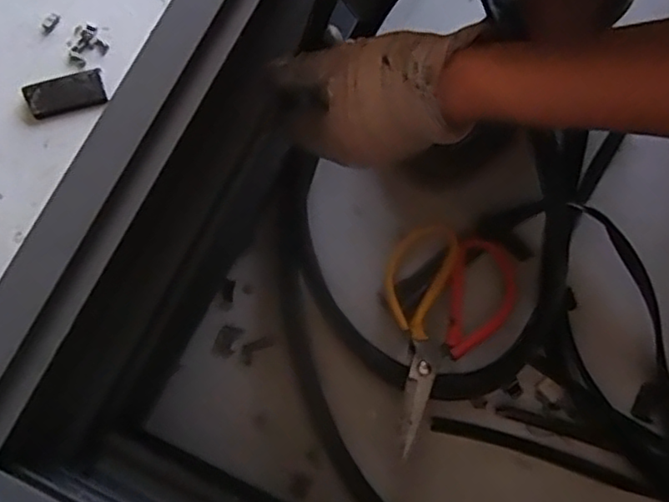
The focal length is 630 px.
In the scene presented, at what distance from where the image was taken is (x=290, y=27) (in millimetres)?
378

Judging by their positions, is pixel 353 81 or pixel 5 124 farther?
pixel 5 124

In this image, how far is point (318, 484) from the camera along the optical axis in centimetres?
49.6

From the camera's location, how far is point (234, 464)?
491 millimetres

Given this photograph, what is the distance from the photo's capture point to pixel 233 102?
0.378 m

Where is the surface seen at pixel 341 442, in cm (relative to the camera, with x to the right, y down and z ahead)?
(0.6, 15.3, 50.7)

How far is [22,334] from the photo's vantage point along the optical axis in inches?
11.23

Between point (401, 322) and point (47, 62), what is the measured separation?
1.277ft

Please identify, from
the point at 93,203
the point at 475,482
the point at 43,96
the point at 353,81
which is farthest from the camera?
the point at 43,96

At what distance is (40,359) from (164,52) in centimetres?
15.8

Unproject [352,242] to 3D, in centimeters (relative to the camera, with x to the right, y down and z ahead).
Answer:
(1.5, -0.7, 54.2)

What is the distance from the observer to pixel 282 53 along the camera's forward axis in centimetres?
38.1

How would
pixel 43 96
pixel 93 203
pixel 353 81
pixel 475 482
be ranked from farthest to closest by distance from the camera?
pixel 43 96, pixel 475 482, pixel 353 81, pixel 93 203

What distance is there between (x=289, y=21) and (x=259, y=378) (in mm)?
276

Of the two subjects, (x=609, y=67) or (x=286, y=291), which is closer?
(x=609, y=67)

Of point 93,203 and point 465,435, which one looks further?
point 465,435

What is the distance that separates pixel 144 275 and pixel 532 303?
30.7 cm

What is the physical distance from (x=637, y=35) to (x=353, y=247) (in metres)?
0.285

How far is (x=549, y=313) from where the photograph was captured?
0.498 metres

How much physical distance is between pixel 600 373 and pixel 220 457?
1.014ft

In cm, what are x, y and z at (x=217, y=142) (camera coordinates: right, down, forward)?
(-7.0, -6.5, 37.8)

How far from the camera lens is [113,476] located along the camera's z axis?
13.58 inches

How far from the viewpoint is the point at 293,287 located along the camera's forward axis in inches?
20.93
